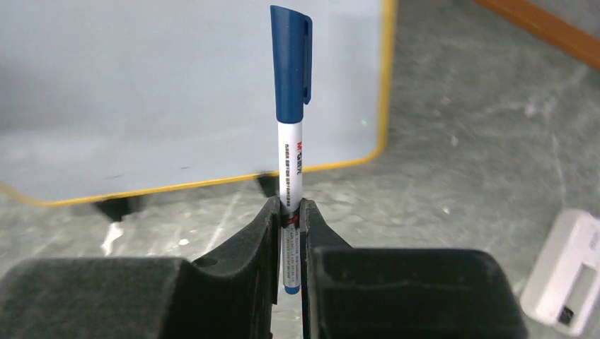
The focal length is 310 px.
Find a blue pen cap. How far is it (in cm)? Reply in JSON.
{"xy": [290, 22], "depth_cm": 10.4}
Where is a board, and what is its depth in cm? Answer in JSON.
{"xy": [138, 87], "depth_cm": 19.9}
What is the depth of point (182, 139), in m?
0.237
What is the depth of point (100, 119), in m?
0.211
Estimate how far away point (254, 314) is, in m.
0.076
